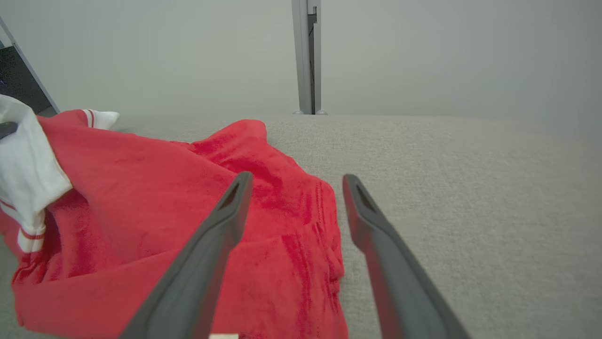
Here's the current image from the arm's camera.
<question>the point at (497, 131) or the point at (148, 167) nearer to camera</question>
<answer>The point at (148, 167), I think.</answer>
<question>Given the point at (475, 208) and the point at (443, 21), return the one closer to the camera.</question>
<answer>Going with the point at (475, 208).</answer>
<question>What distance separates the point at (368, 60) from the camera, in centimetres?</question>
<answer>Close to 56.2 cm.</answer>
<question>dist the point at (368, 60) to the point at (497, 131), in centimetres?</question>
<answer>About 35.4 cm, straight-line.</answer>
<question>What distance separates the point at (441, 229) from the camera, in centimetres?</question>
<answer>Estimated at 17.7 cm.</answer>
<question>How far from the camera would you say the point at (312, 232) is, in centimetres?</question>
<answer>16.7 cm from the camera.</answer>
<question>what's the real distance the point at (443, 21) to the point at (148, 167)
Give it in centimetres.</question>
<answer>approx 61.6 cm</answer>
